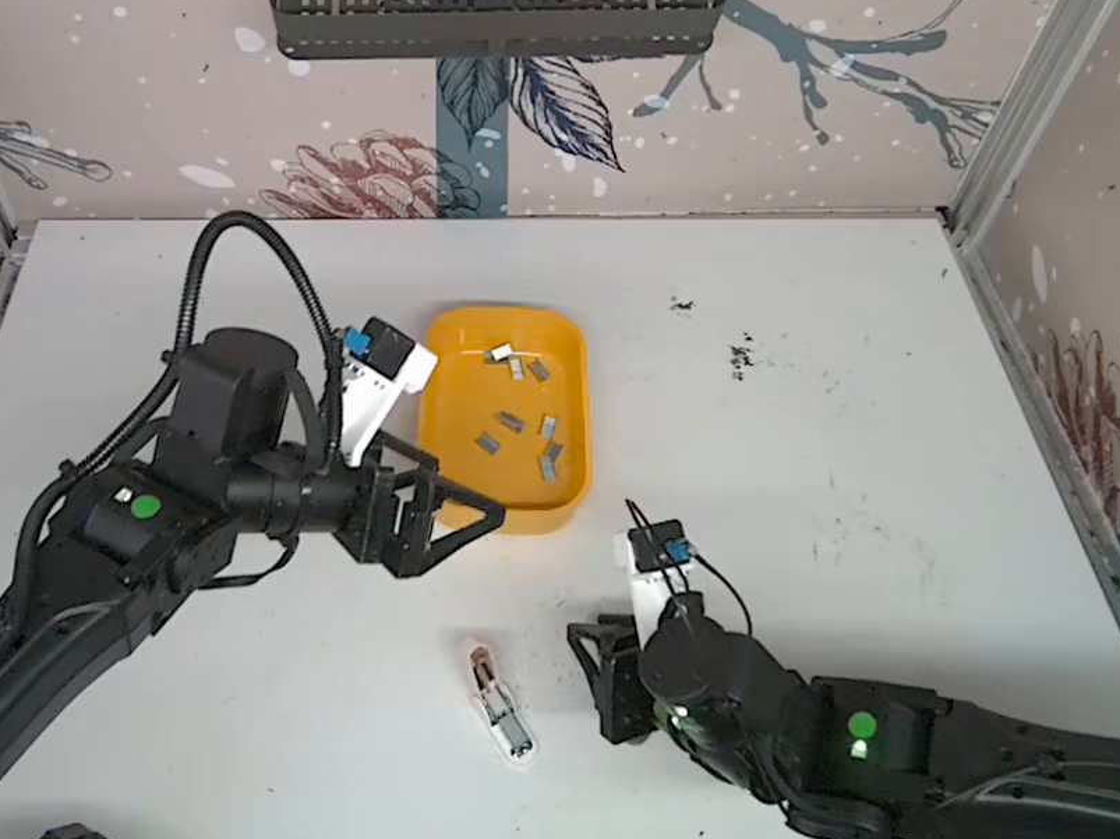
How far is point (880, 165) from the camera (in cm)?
121.7
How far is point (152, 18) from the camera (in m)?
1.07
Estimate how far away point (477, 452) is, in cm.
103.3
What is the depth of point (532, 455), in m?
1.03
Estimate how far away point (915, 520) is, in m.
0.97
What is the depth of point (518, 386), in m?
1.08
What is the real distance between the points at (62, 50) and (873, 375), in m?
0.94
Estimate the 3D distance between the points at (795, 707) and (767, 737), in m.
0.03
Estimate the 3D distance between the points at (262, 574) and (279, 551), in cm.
2.1
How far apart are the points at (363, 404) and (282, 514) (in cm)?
8.6
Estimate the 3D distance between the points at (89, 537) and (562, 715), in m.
0.49
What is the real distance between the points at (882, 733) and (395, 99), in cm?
80.3
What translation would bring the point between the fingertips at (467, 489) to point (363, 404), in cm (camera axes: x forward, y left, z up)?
-6.2, 7.0, 6.6
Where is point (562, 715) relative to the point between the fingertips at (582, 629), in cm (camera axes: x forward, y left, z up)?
6.7, 0.7, -9.5
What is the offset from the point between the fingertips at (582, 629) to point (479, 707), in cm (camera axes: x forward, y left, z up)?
5.4, 7.8, -8.2
